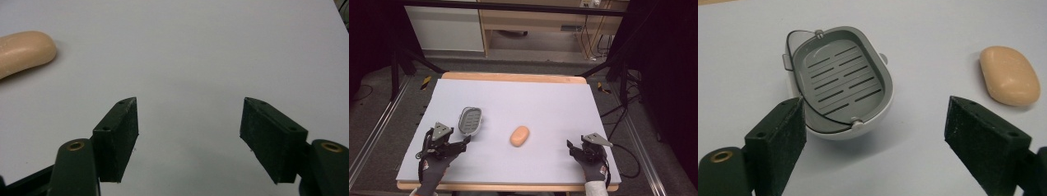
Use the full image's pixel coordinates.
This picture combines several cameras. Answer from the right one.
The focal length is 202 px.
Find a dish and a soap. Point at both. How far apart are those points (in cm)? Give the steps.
Dish: at (839, 81), depth ≈ 19.9 cm
Soap: at (1010, 74), depth ≈ 22.4 cm
Offset across the image ≈ 19.0 cm
Depth offset = 22.4 − 19.9 = 2.5 cm
Distance = √(offset across the image² + depth offset²) = √(19.0² + 2.5²) = 19.2 cm
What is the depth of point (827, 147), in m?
0.192
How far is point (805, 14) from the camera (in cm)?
33.4
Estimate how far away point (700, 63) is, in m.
0.257
